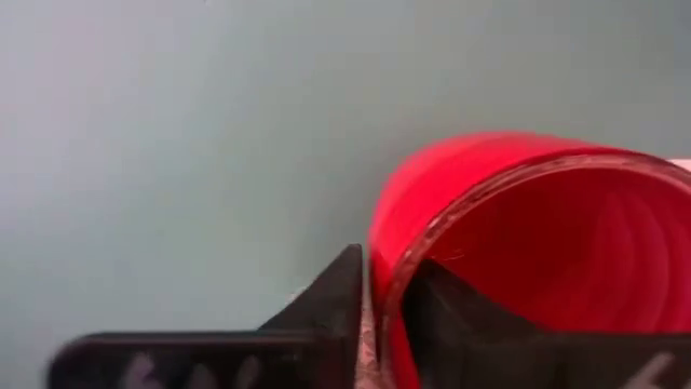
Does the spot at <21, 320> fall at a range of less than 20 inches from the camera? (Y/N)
Y.

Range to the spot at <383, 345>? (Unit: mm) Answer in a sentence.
From the viewpoint of this photo, the spot at <383, 345> is 84 millimeters away.

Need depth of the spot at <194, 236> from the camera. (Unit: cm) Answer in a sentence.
The camera is separated from the spot at <194, 236> by 17.8 centimeters.

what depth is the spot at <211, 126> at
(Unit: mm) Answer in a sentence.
Along the camera's viewing axis, the spot at <211, 126> is 162 millimeters out.

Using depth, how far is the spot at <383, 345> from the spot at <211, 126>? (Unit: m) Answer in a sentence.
The vector from the spot at <383, 345> to the spot at <211, 126> has a length of 0.126 meters.

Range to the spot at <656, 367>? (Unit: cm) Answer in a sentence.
Seen from the camera, the spot at <656, 367> lies at a depth of 3.6 centimeters.

